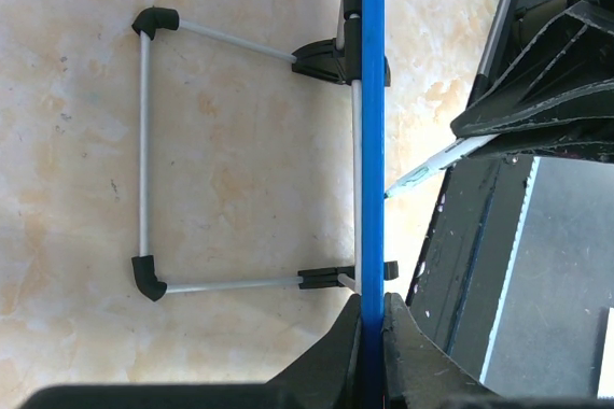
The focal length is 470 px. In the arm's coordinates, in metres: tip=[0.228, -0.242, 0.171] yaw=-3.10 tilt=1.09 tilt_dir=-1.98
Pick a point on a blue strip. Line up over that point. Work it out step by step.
Blue strip: at (372, 146)
Spot straight below the gripper: (200, 288)
Gap right in the image ≈ -0.023 m, ignoring height (the point only appears right of the landing spot because of the viewpoint)
Gap up in the image ≈ 0.041 m
Image right, in the arm's axes = (cos(yaw), sin(yaw)) = (cos(-3.10), sin(-3.10)) = (-0.999, -0.042)
Image up, in the arm's axes = (-sin(yaw), cos(yaw)) = (0.042, -0.999)
Move = gap right × image right + gap up × image up = -0.023 × (-0.999, -0.042) + 0.041 × (0.042, -0.999) = (0.025, -0.040) m
Goal = tip + move = (0.228, -0.242) + (0.025, -0.040) = (0.253, -0.282) m
Length of the move = √(0.025² + (-0.040)²) = 0.047 m
Lined up already (within 0.02 m)? 0.047 ≥ 0.02, so no
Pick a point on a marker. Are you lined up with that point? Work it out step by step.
Marker: at (463, 146)
Spot straight below the gripper: (200, 288)
Gap right in the image ≈ 0.098 m
Gap up in the image ≈ 0.077 m
Image right, in the arm's axes = (cos(yaw), sin(yaw)) = (cos(-3.10), sin(-3.10)) = (-0.999, -0.042)
Image up, in the arm's axes = (-sin(yaw), cos(yaw)) = (0.042, -0.999)
Move = gap right × image right + gap up × image up = 0.098 × (-0.999, -0.042) + 0.077 × (0.042, -0.999) = (-0.095, -0.081) m
Goal = tip + move = (0.228, -0.242) + (-0.095, -0.081) = (0.133, -0.323) m
Length of the move = √((-0.095)² + (-0.081)²) = 0.125 m
Lined up (within 0.02 m)? 0.125 ≥ 0.02, so no
